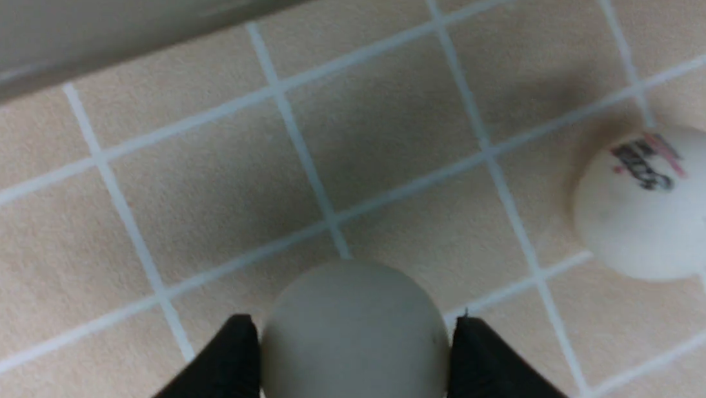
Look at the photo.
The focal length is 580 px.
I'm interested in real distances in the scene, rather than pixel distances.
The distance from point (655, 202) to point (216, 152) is 10.6 centimetres.
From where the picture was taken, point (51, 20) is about 6.1 centimetres away.
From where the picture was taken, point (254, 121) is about 15.3 centimetres away.
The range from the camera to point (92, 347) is 14.4 centimetres.
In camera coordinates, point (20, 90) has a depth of 6.3 centimetres.
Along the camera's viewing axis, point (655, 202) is 13.4 centimetres out.
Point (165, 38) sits 6.5 centimetres from the camera.
